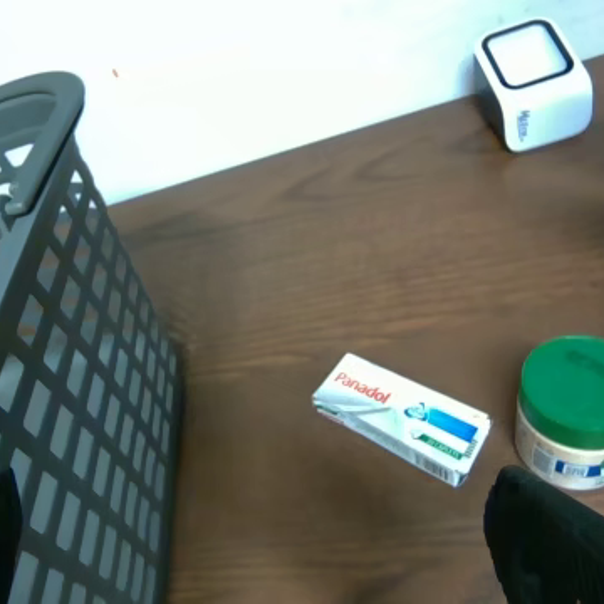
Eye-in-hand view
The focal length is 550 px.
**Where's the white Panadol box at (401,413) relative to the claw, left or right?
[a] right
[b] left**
[a] right

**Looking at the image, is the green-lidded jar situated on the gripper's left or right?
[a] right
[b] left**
[a] right

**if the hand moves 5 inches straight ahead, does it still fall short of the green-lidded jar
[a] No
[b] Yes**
[b] Yes

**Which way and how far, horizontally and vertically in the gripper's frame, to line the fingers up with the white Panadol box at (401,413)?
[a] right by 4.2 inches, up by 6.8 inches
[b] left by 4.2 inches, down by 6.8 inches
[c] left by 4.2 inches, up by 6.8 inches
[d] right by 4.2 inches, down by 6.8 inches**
[d] right by 4.2 inches, down by 6.8 inches

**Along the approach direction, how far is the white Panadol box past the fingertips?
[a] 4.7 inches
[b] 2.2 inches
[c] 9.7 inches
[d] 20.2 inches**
[c] 9.7 inches

